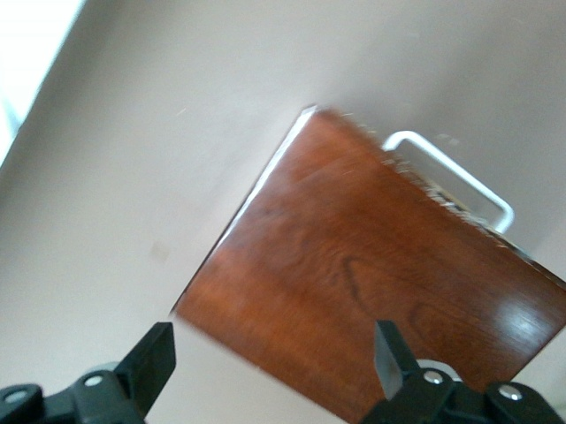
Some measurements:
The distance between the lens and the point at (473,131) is 20.0in.
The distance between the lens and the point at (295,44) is 19.4in.
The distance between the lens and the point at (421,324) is 13.9in.
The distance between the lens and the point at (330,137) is 12.4in.
